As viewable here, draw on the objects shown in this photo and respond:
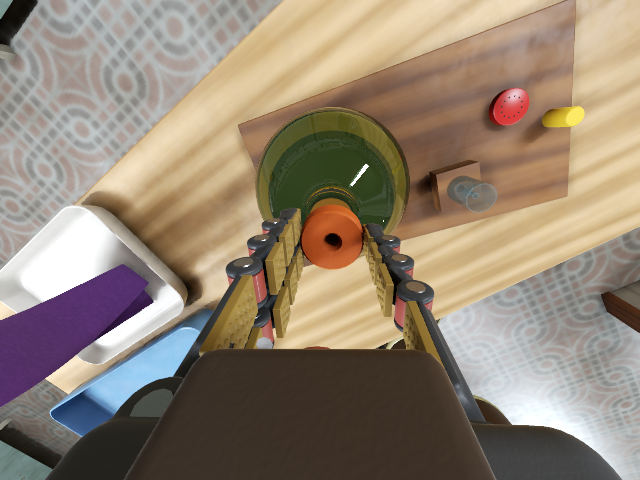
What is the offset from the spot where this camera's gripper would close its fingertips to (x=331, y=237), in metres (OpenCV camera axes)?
(0.001, -0.007, 0.031)

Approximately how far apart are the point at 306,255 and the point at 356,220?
43 mm

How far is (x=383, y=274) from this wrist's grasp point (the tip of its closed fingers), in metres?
0.06

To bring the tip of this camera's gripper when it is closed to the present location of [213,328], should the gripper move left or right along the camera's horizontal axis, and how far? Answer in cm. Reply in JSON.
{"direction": "left", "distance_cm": 3.8}

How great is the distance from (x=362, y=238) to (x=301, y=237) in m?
0.04

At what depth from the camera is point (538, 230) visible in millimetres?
441

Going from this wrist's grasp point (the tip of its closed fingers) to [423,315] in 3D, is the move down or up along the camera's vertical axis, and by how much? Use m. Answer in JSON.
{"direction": "down", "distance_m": 0.022}

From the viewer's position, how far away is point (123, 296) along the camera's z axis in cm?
47.3

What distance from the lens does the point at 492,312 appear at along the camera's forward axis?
1531mm

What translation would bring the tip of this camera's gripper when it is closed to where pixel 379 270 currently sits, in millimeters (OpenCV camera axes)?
(21, 9, -44)

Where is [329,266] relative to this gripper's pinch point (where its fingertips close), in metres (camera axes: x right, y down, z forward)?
(-0.001, 0.014, 0.016)

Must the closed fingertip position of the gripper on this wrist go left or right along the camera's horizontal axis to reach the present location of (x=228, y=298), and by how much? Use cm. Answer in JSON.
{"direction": "left", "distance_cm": 3.8}

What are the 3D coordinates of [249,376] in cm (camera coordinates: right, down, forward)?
(-0.8, 1.5, 2.9)

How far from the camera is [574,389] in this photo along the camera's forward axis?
5.744 ft

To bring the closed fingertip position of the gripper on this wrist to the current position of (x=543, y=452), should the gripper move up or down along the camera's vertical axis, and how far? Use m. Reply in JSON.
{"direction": "down", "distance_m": 0.027}

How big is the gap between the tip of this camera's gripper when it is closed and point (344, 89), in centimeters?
29.1

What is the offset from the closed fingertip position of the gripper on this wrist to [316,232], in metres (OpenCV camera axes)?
(-0.010, -0.011, 0.006)

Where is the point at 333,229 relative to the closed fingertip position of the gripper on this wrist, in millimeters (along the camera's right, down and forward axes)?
(1, -13, 5)

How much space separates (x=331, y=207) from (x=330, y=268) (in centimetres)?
4.4

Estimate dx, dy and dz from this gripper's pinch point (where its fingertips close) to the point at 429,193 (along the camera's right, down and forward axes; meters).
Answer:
(0.168, -0.080, 0.244)
